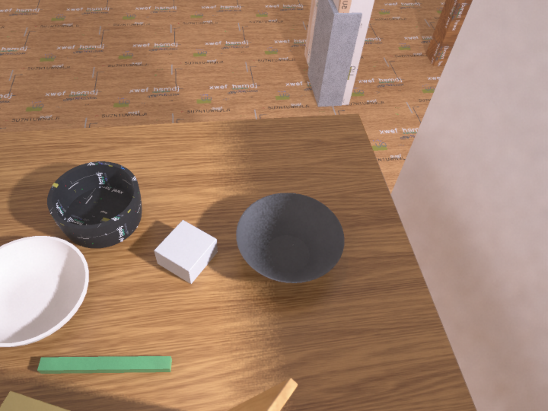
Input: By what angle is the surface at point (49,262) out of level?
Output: Roughly 35 deg
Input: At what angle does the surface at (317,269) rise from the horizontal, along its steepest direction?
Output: Roughly 49 deg
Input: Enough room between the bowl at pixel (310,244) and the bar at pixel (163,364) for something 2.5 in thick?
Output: Yes
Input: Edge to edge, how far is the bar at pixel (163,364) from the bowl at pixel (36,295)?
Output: Roughly 0.6 in
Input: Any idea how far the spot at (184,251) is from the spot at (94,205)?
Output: Roughly 5.2 in
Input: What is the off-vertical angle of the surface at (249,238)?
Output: Roughly 40 deg
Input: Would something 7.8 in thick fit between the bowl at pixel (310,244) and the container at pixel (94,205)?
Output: No
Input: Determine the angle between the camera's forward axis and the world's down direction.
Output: Roughly 38 deg
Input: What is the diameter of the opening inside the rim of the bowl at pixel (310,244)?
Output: Roughly 4.3 in
